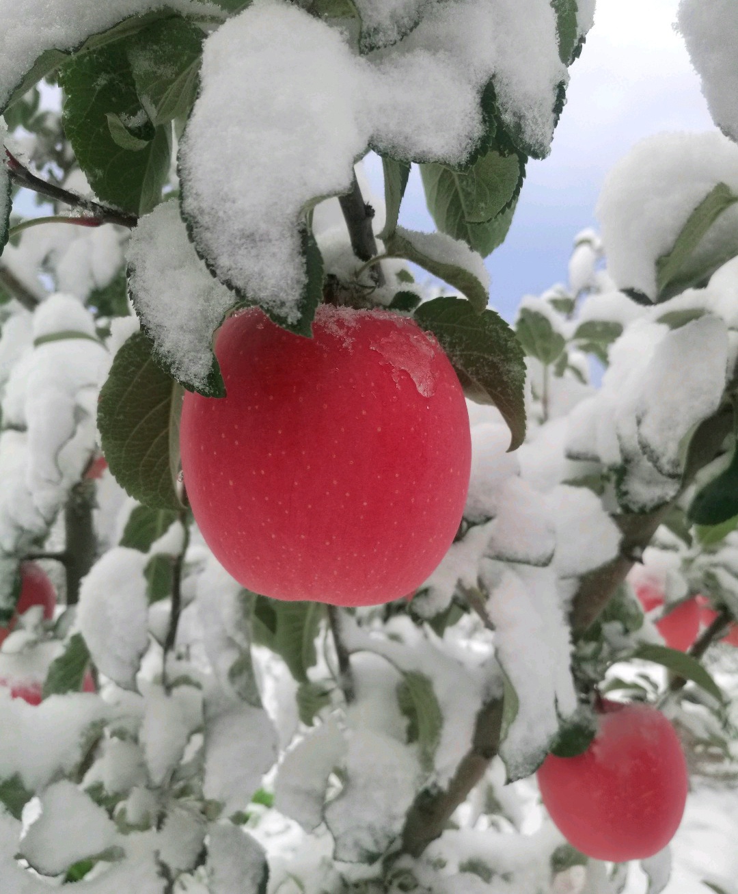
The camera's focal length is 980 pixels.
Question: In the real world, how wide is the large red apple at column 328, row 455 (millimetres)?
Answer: Best guess: 83mm.

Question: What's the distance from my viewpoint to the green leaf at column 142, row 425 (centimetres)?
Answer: It's about 31.1cm away.

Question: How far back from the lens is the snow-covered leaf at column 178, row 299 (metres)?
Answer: About 0.237m from the camera.

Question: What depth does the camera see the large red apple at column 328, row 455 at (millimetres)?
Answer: Roughly 271mm from the viewpoint.

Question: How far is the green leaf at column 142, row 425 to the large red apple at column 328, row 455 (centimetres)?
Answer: Looks like 7.3cm.

